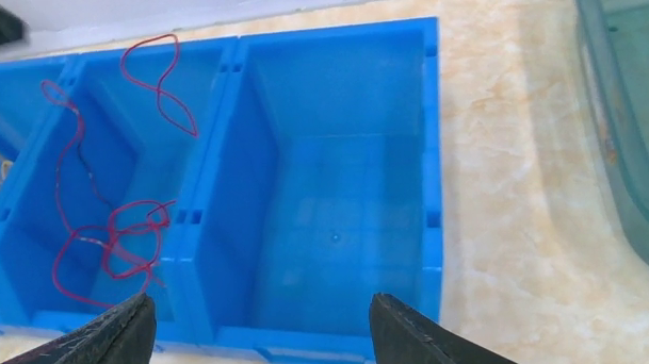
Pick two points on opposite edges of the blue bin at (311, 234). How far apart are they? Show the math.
True span ≈ 14.9 cm
Opposite edges: (195, 195), (440, 195)
Apparent span = 440 - 195 = 245 px
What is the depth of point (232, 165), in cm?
33.2
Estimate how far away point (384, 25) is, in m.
0.338
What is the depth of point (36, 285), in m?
0.351
